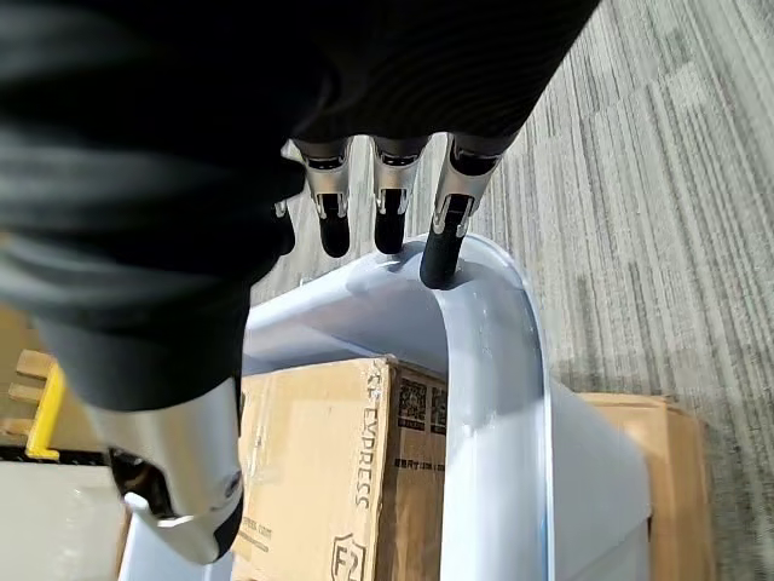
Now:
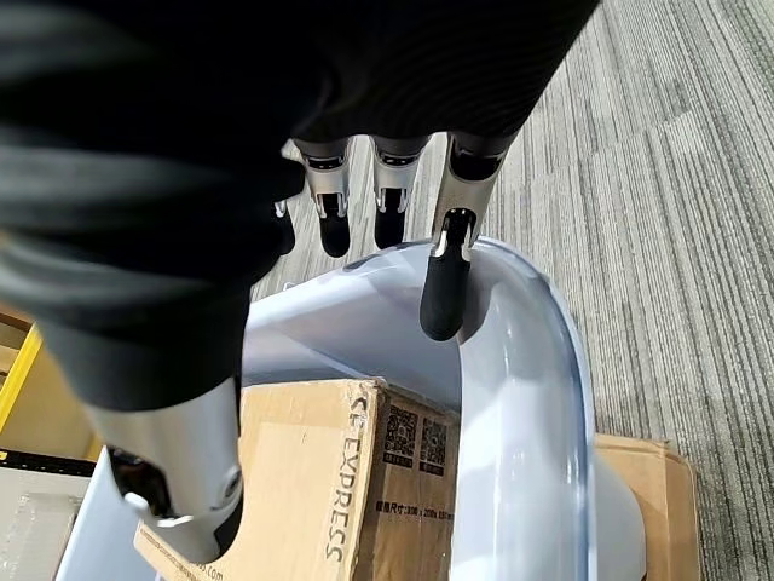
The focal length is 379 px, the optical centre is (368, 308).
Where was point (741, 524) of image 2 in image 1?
[751, 469]
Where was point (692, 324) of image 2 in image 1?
[698, 280]
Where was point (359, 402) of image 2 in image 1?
[374, 377]
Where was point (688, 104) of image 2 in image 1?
[689, 55]
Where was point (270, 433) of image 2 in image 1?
[298, 409]
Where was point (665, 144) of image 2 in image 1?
[667, 98]
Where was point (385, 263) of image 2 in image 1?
moved
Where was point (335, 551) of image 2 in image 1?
[363, 500]
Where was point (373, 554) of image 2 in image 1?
[395, 502]
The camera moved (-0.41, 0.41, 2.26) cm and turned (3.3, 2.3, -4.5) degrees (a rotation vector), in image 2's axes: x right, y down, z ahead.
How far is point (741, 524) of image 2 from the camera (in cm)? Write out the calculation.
Match in image 1: (751, 469)
Lens distortion: too large to triangulate
Estimated depth ≈ 35.8 cm
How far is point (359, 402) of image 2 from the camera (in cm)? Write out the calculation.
Match in image 1: (374, 377)
Lens distortion: small
Corrected for the turn = (374, 377) rotated by (-3.3, -2.3, 4.5) degrees = (352, 399)
Shift in x = 352 - 359 = -7 px, too small to triangulate
Estimated depth ≈ 18.2 cm
